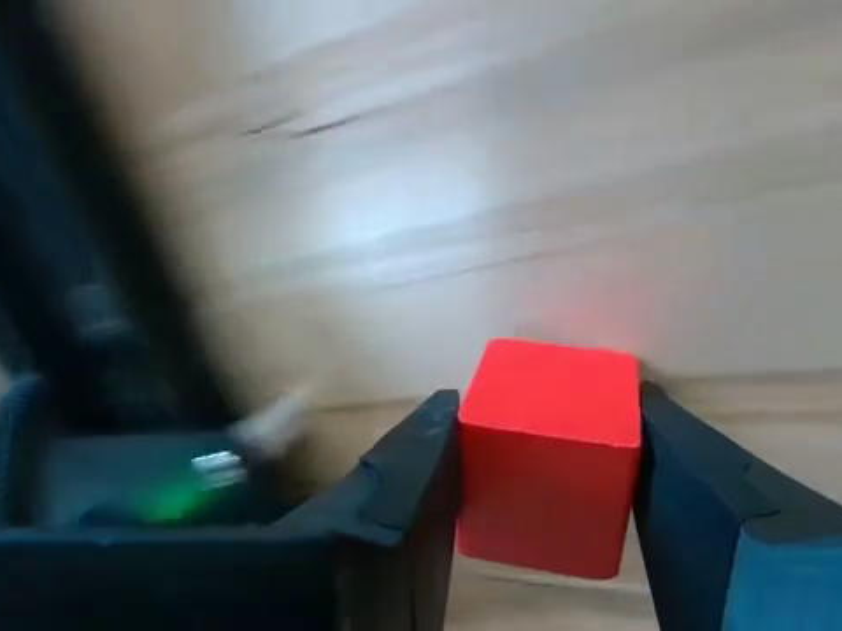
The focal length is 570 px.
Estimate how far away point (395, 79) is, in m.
0.105
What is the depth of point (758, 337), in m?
0.100
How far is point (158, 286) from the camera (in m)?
0.147
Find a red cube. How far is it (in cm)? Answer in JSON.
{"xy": [549, 451], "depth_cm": 8.5}
